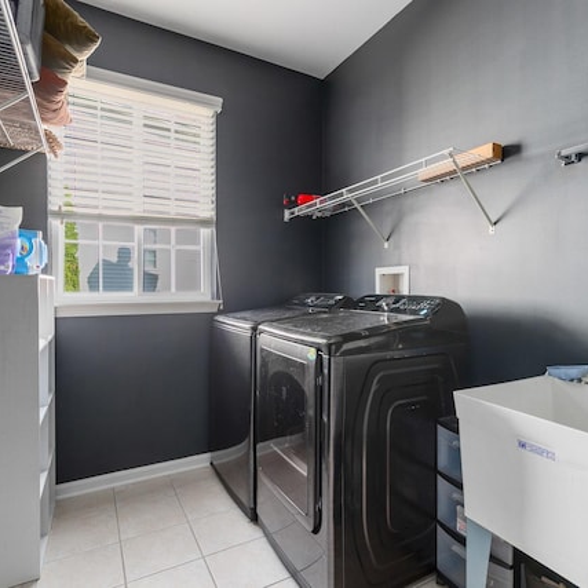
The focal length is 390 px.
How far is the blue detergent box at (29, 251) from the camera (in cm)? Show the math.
Opposite edges: (31, 229), (31, 274)
Physical size ≈ 20.9 cm
Size in pixels = 274 − 229 = 45 px
Depth = focal length × physical size ÷ size in pixels = 390 × 20.9 ÷ 45 = 181.1 cm
